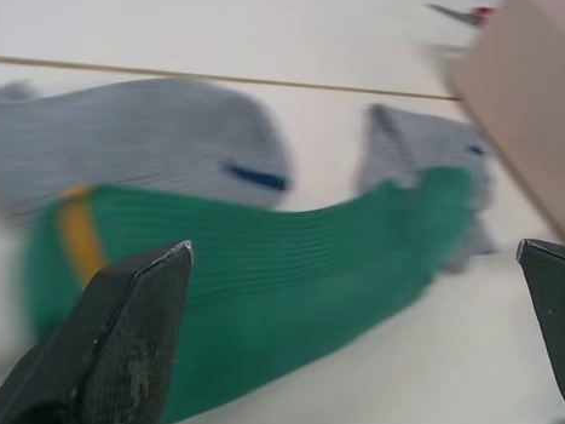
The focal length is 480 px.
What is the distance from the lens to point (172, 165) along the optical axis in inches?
8.03

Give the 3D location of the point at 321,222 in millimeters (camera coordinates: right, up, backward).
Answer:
(18, -5, -227)

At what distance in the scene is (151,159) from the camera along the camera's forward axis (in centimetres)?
19.9

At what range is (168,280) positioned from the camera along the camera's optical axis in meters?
0.088

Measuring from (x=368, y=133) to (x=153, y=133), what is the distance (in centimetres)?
15.5

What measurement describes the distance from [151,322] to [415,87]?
36.5 centimetres

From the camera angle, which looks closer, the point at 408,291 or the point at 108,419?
the point at 108,419

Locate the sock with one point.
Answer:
[266, 282]

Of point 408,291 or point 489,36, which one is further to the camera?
point 489,36

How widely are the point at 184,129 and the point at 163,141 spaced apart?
0.014 metres

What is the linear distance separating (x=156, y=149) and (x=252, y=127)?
0.186ft

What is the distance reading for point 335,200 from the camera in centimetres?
25.5

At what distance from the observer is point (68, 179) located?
6.71 inches

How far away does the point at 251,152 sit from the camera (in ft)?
0.769

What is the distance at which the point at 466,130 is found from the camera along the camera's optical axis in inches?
14.90

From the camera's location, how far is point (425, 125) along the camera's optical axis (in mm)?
349

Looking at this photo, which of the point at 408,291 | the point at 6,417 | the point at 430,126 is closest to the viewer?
the point at 6,417

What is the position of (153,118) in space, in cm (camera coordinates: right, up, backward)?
(-5.6, 4.1, -21.0)
